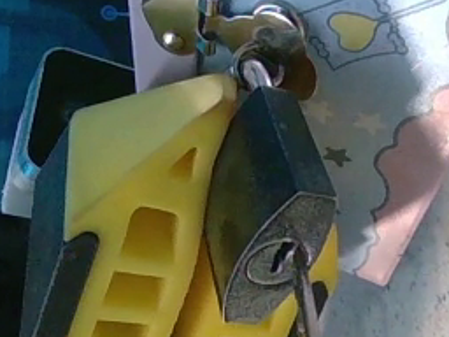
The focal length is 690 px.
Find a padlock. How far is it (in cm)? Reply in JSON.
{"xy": [272, 199], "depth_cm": 10.7}
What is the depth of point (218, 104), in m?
0.12
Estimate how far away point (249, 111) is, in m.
0.12
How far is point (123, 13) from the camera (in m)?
0.80
